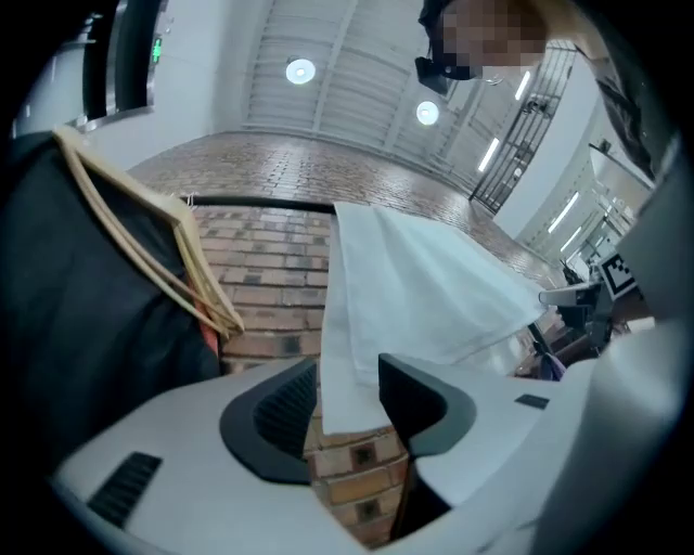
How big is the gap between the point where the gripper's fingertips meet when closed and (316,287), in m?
0.35

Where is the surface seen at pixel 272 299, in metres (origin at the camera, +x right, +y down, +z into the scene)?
(-0.184, 0.065, 0.390)

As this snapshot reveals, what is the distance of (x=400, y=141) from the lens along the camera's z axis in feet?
11.77

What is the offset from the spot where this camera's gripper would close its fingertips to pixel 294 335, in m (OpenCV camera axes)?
(-0.124, 0.086, 0.239)

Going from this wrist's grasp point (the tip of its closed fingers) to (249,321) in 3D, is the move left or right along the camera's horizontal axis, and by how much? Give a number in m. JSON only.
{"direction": "left", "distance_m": 0.229}

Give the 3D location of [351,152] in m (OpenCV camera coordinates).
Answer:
(0.107, -2.119, 2.453)

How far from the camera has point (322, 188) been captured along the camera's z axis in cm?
94.3

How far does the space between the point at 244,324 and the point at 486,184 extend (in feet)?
15.63

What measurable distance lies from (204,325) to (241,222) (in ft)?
1.46

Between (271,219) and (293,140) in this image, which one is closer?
(271,219)

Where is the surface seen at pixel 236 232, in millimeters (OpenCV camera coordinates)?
(-385, -148, 508)

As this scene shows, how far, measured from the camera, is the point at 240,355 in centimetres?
28.6

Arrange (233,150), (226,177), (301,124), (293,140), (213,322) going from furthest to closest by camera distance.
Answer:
(301,124) → (293,140) → (233,150) → (226,177) → (213,322)

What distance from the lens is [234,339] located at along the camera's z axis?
0.986 feet

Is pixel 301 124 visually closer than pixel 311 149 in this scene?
No

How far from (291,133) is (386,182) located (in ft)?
9.91

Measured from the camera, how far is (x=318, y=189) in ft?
2.99

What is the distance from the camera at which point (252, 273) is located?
0.42m

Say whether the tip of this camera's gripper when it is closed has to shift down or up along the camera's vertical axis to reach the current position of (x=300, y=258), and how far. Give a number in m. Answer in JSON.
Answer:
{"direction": "up", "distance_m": 0.103}

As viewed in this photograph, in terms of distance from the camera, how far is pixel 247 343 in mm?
306

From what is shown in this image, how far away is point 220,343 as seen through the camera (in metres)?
0.28

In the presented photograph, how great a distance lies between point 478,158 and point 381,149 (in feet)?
11.49

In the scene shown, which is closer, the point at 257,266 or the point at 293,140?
the point at 257,266

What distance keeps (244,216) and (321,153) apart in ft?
5.73

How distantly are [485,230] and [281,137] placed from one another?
3490 mm

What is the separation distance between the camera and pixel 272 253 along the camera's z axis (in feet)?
1.61

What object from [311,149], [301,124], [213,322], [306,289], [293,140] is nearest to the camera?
[213,322]
